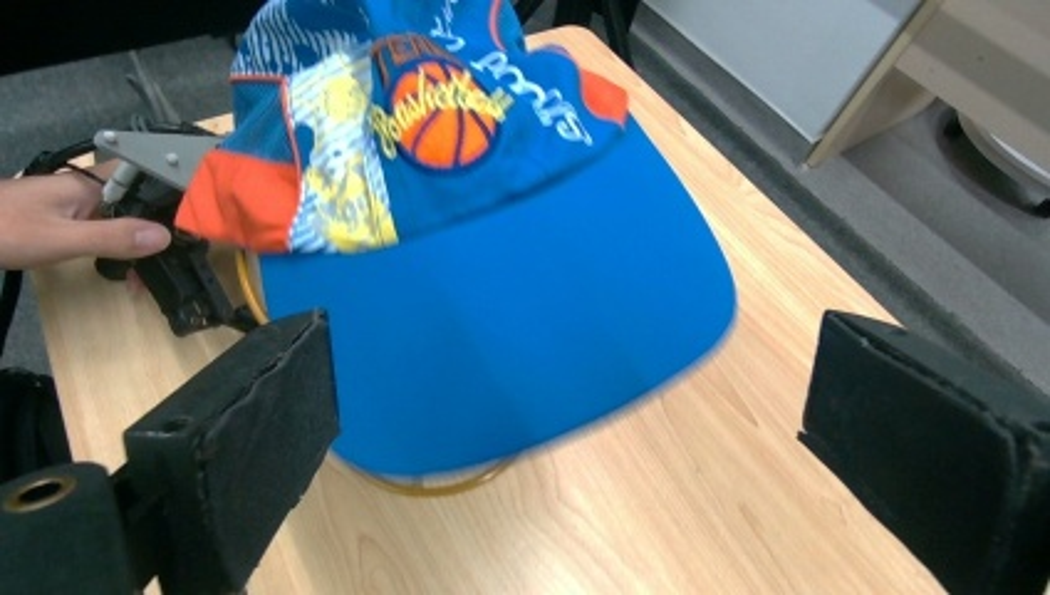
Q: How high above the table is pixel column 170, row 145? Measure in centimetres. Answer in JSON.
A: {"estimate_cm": 14}
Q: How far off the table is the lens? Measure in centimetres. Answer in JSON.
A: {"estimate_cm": 37}
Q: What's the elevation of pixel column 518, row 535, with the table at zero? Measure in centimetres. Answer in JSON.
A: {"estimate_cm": 0}
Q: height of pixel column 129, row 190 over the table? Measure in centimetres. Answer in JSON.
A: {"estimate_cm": 11}
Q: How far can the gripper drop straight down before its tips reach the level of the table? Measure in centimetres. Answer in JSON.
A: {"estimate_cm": 27}
